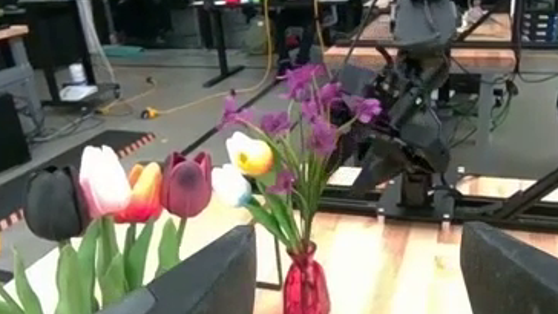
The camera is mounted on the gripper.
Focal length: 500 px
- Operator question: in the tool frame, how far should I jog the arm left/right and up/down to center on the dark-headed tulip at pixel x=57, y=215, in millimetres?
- Left by 165 mm; down by 76 mm
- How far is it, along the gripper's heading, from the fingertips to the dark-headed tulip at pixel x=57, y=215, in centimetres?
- Around 16.7 cm
